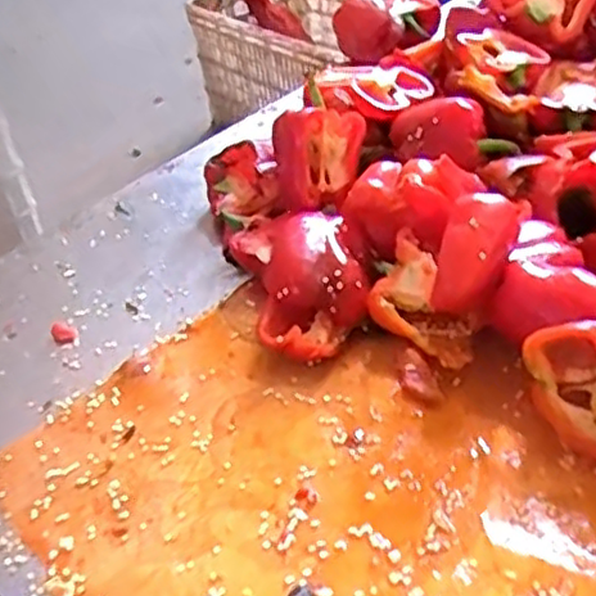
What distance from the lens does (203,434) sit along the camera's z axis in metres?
0.56

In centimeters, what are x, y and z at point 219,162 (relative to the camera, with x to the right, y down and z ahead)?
(-7.8, -13.4, 77.2)

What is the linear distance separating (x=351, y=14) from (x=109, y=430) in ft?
2.30

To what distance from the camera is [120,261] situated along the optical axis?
29.04 inches

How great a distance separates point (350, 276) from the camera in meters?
0.61

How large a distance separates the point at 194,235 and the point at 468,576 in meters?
0.43

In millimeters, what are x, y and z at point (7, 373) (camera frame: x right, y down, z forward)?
(-231, 60, 622)

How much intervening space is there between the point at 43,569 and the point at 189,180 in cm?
47.8

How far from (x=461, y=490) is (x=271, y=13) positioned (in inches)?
56.59

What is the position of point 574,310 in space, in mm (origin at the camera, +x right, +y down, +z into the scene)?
(187, 8, 528)

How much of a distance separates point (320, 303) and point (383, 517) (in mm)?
182

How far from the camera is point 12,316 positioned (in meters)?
0.67

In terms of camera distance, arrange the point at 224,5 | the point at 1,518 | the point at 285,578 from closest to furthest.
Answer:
1. the point at 285,578
2. the point at 1,518
3. the point at 224,5

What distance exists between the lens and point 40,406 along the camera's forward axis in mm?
588

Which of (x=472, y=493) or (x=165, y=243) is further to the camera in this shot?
(x=165, y=243)

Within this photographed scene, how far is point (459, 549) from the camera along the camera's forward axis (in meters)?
0.47

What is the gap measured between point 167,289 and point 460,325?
262 mm

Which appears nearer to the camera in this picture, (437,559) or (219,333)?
(437,559)

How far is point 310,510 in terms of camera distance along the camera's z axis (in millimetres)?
503

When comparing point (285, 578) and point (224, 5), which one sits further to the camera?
point (224, 5)

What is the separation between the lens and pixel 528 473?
0.50 meters

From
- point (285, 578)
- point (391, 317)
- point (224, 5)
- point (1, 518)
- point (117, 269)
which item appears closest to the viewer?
point (285, 578)

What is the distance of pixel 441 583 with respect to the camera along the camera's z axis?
0.45 m
